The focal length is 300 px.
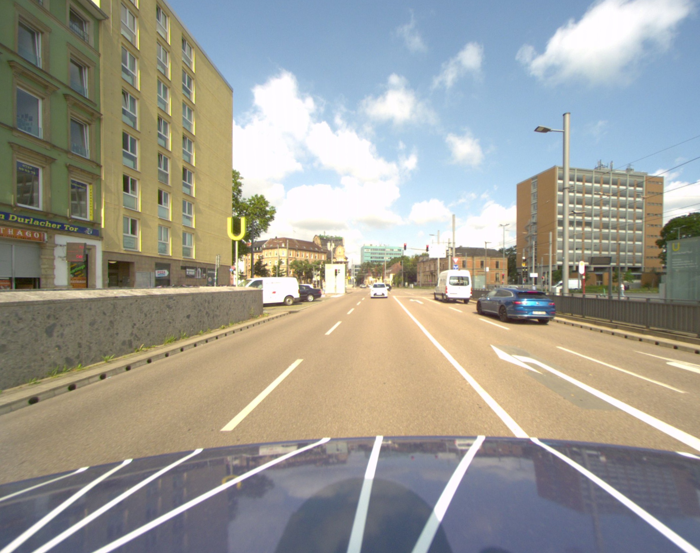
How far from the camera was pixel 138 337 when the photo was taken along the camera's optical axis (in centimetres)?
706

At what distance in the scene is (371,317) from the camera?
14.1 meters

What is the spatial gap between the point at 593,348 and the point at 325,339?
7496mm

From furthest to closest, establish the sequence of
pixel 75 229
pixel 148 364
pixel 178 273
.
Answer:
pixel 178 273 → pixel 75 229 → pixel 148 364

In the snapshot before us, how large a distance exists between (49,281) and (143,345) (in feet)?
46.2

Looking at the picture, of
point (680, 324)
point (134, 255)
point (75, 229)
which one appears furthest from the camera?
point (134, 255)

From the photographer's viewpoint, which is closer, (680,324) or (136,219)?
(680,324)

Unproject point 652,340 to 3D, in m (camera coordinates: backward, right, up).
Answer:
(-7.73, 8.73, -1.84)

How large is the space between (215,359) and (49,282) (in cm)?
1519

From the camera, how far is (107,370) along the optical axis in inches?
243

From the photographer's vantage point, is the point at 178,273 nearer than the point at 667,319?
No

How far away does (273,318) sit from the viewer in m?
13.9

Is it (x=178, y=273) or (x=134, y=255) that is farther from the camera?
(x=178, y=273)

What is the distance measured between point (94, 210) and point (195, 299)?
14870mm

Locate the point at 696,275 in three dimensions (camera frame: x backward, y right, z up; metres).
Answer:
(-15.80, 20.65, 0.06)

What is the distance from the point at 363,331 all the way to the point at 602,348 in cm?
696

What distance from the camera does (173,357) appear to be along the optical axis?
23.8ft

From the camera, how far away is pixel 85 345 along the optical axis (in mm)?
5866

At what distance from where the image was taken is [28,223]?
15676 mm

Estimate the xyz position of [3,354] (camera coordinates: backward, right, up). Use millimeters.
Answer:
(-4716, -4791, -1106)

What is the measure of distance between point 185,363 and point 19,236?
14.3m

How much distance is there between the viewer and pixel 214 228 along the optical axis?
103 ft

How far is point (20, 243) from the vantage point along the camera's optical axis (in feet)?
51.6
